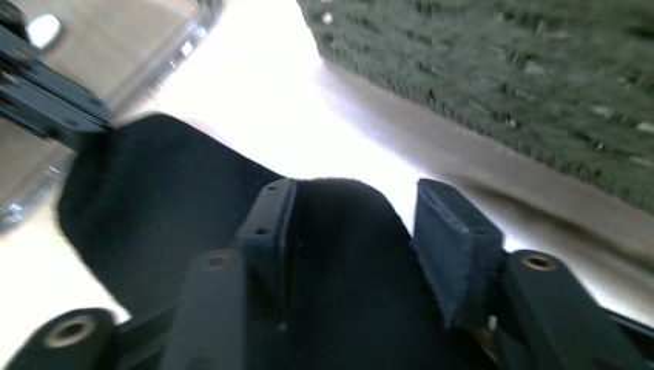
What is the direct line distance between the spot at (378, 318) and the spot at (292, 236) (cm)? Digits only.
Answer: 3.2
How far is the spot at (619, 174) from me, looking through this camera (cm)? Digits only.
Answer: 9.1
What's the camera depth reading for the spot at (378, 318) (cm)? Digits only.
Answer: 8.7
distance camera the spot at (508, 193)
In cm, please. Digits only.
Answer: 10.9
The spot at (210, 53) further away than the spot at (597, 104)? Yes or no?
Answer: yes
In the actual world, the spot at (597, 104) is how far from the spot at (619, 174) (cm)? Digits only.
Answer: 2.6
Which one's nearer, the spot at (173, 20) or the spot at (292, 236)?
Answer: spot at (292, 236)
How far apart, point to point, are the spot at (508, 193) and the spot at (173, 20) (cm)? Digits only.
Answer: 22.3
